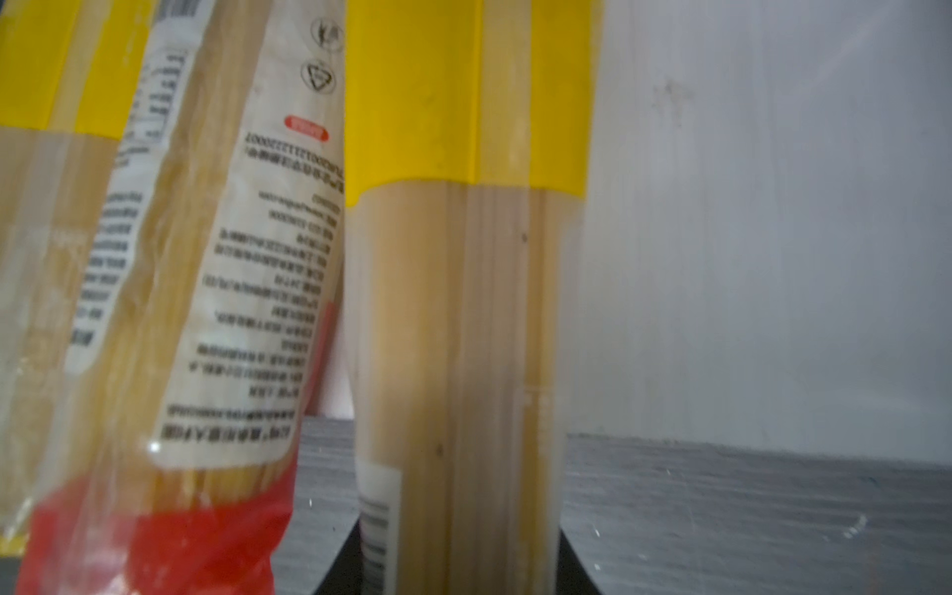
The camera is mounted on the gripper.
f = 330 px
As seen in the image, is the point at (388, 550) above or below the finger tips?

below

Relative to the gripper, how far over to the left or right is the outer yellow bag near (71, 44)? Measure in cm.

left 13.6 cm

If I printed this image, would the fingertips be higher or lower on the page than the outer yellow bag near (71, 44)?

lower

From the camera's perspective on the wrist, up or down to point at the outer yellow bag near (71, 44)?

up

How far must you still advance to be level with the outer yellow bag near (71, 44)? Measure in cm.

approx. 8.4 cm

